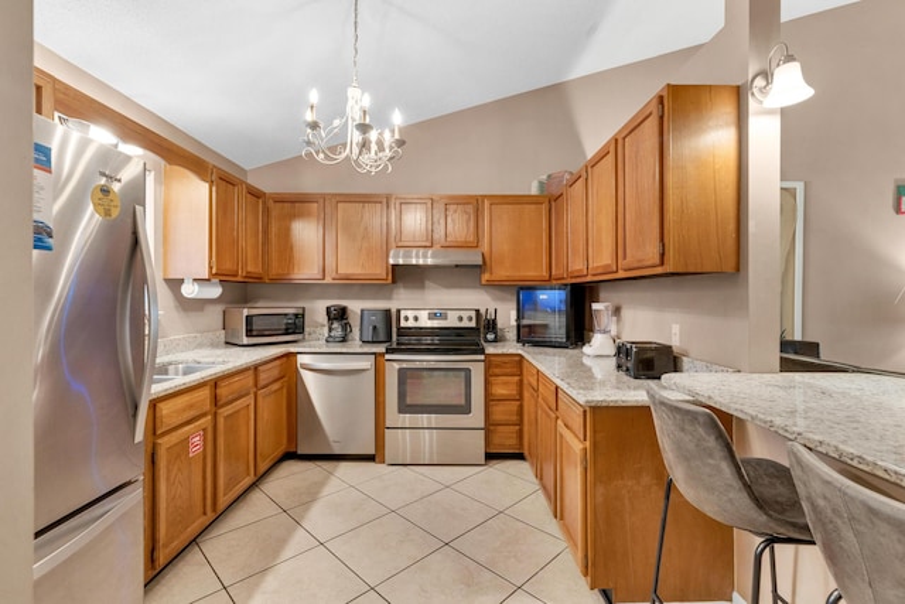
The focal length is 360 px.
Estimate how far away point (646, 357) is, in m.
1.81
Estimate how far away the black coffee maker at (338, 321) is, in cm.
323.0
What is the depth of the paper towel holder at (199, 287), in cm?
265.8
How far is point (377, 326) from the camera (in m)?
3.17
